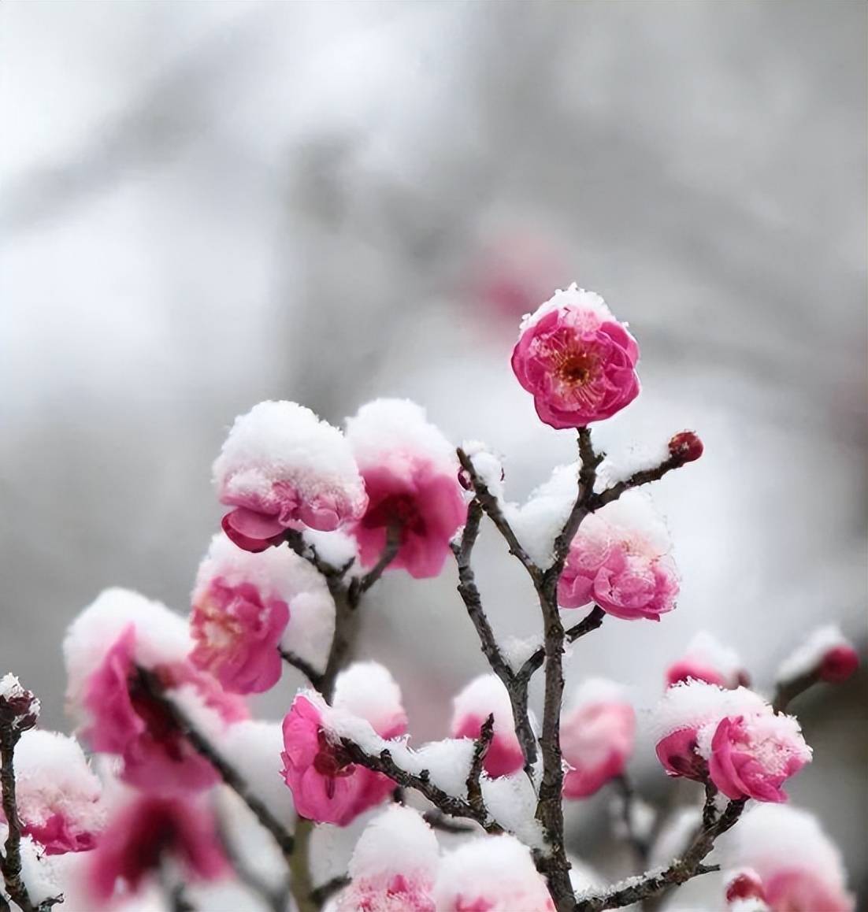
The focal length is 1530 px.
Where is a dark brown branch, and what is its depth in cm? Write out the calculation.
Pixel: (216, 761)
Edges: (138, 669), (291, 854)
Size in pixels = sqrt((291 - 138)^2 + (854 - 669)^2) = 240 px
True size ≈ 4.4 cm
Depth = focal length * true size / size in pixels = 1530 * 4.4 / 240 = 28.1 cm
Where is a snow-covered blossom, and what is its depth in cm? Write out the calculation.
Pixel: (129, 702)
Edges: (97, 598), (191, 788)
Size in pixels = sqrt((191 - 97)^2 + (788 - 598)^2) = 212 px
True size ≈ 4.0 cm
Depth = focal length * true size / size in pixels = 1530 * 4.0 / 212 = 28.9 cm
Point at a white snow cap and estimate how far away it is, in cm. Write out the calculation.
Pixel: (287, 455)
Edges: (223, 446), (357, 468)
Size in pixels = sqrt((357 - 223)^2 + (468 - 446)^2) = 136 px
True size ≈ 2.2 cm
Depth = focal length * true size / size in pixels = 1530 * 2.2 / 136 = 24.8 cm
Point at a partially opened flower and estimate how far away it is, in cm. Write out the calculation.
Pixel: (405, 487)
Edges: (388, 399), (423, 576)
Size in pixels = sqrt((423 - 388)^2 + (576 - 399)^2) = 180 px
True size ≈ 3.2 cm
Depth = focal length * true size / size in pixels = 1530 * 3.2 / 180 = 27.2 cm
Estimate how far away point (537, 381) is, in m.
0.215
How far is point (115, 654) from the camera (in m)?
0.286
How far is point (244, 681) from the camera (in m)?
0.272
